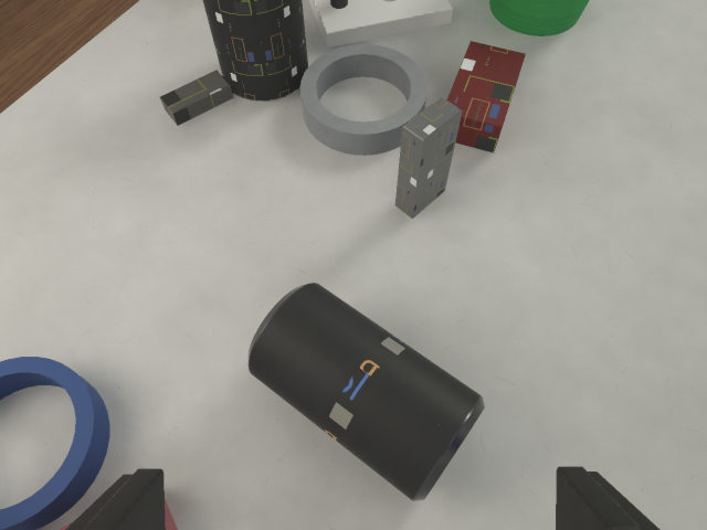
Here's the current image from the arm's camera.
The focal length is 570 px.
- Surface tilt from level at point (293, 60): 90°
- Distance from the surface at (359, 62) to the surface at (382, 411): 31.3 cm
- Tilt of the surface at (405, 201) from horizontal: 90°
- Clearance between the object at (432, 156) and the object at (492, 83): 4.2 cm
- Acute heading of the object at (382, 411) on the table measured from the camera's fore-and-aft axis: 52°
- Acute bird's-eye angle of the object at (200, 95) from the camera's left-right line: 36°
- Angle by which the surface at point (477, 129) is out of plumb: 0°
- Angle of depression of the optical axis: 60°
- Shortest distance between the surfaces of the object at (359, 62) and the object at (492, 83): 1.7 cm
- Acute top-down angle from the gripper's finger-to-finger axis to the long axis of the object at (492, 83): 69°
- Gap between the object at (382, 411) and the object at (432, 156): 9.8 cm
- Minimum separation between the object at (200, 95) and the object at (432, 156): 17.4 cm
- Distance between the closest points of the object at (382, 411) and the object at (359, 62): 13.9 cm
